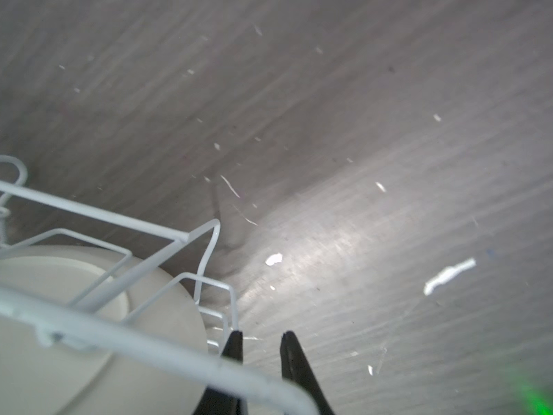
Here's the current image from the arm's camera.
The distance from the camera to the spot at column 220, row 73 is 13cm.
The offset in depth of the spot at column 30, row 162 relative to the spot at column 141, row 81 is 2cm.
The distance from the camera to the spot at column 72, row 47 comes out to 13cm.
In camera coordinates, the spot at column 313, row 79 has a depth of 13cm.
In the real scene, the spot at column 239, row 229 and the spot at column 313, row 79 are separated by 10cm, point to point.
The direct distance between the spot at column 72, row 47 and the spot at column 141, row 81 works out to 4cm.
